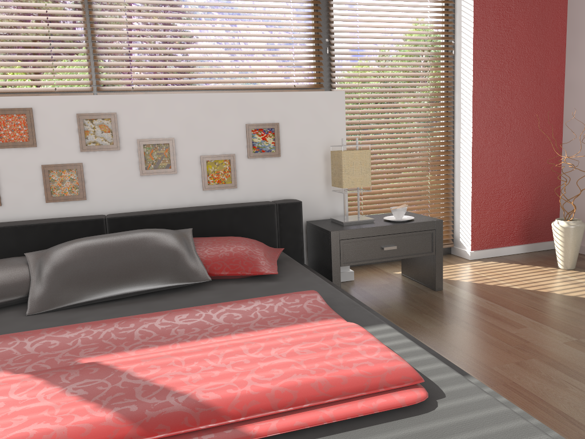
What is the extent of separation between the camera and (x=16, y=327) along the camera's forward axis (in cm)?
179

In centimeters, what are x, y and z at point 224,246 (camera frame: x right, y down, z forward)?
(-32, 12, 238)

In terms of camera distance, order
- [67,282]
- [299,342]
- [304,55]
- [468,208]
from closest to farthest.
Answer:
[299,342] < [67,282] < [304,55] < [468,208]

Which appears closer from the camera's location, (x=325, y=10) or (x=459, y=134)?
(x=325, y=10)

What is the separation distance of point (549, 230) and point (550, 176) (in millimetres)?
411

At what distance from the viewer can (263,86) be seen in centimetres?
324

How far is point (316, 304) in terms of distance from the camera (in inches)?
70.6

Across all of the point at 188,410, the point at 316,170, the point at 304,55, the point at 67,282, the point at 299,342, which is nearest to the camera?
the point at 188,410

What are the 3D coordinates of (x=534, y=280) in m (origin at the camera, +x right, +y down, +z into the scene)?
(1.48, 0.38, 3.10)

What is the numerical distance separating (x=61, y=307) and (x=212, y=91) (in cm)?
167

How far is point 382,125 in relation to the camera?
353cm

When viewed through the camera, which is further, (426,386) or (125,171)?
(125,171)

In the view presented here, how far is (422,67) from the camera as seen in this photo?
3.57 metres

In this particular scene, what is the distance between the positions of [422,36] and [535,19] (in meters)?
0.80

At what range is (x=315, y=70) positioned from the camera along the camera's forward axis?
3320 millimetres

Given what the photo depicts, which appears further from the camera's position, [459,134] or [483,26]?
[459,134]

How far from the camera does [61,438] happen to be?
101 centimetres

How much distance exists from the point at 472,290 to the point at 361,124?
1345mm

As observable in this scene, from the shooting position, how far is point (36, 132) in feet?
8.63

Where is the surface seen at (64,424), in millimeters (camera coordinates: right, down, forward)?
(-471, 424, 1045)

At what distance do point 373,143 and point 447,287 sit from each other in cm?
111

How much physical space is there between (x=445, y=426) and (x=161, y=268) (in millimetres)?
1377

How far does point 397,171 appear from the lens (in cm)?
361
